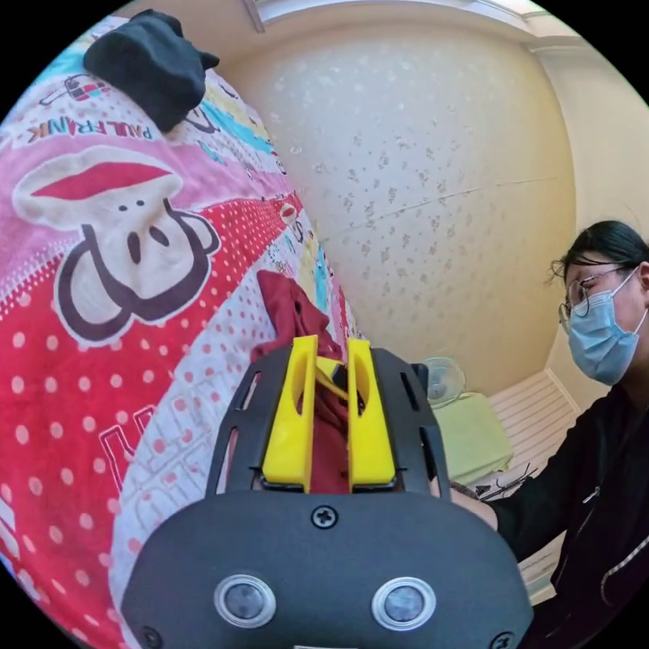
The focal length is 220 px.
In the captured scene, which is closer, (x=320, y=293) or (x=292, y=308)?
(x=292, y=308)

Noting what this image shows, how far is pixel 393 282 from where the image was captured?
1638 millimetres

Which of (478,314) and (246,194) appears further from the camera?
(478,314)

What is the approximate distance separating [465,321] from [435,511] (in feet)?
7.348

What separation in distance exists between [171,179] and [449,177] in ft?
5.495

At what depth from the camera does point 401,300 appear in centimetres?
172.4

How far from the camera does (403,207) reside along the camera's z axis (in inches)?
52.42

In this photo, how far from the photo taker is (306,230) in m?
1.080

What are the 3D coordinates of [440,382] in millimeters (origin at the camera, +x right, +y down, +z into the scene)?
(830, 402, 1413)

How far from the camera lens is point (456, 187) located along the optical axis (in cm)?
123.5

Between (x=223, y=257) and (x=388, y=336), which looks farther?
(x=388, y=336)

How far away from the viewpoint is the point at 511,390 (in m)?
2.500

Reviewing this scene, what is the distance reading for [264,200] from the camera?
606 mm

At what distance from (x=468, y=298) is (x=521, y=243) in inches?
29.84

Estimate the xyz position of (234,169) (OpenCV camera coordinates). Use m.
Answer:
(-0.213, -0.368, 0.430)

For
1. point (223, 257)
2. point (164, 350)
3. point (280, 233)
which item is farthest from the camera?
point (280, 233)

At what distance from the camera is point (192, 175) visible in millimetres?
249

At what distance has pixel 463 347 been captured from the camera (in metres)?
2.036

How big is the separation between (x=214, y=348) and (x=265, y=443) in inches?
6.15

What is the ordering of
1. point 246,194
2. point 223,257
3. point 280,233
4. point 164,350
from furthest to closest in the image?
point 280,233 > point 246,194 > point 223,257 > point 164,350

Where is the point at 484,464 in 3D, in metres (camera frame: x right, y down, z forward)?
(1.788, 1.531, 1.740)

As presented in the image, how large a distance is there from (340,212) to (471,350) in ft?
6.282

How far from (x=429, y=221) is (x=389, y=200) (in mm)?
334
